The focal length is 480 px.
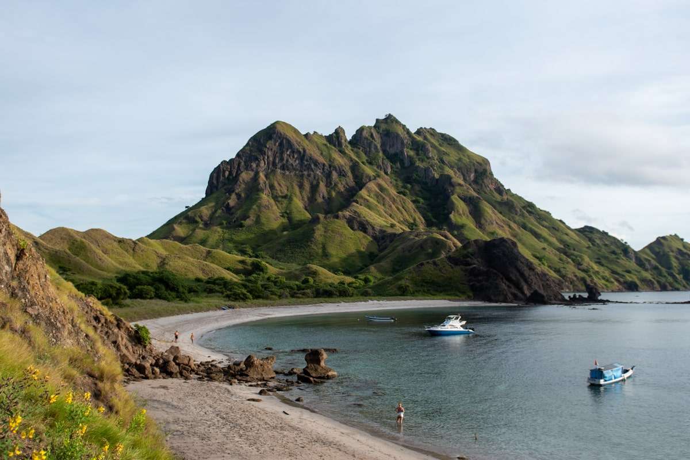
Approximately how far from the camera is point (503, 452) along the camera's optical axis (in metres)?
28.9

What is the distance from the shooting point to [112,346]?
123 ft

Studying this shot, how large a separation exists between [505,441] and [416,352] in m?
39.6

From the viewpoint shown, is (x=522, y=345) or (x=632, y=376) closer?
(x=632, y=376)

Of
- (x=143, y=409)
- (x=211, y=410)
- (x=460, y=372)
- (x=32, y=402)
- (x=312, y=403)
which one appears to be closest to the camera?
(x=32, y=402)

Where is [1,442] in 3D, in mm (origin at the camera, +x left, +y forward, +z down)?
(5390, 7477, 3333)

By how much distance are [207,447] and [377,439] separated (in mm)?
11329

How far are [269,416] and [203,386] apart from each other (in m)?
9.62

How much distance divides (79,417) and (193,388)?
2889cm

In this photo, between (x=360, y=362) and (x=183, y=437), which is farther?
(x=360, y=362)

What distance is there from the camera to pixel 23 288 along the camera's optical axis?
67.9 ft

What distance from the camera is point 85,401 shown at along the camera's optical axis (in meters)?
13.6

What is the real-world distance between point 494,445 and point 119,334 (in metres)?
30.2

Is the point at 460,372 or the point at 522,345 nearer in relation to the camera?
the point at 460,372

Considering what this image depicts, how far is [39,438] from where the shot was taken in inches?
374

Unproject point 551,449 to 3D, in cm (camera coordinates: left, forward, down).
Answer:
(-1299, 3003, 1382)

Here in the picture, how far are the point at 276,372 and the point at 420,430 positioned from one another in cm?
2203

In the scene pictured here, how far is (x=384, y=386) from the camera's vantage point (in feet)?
153

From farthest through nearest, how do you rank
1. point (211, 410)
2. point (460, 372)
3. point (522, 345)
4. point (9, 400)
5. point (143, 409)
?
point (522, 345) → point (460, 372) → point (211, 410) → point (143, 409) → point (9, 400)

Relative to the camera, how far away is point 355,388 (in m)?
45.3

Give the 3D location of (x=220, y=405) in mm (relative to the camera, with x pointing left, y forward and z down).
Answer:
(8327, 31875, 11750)

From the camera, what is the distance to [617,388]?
4859 centimetres

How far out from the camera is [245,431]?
26.6m
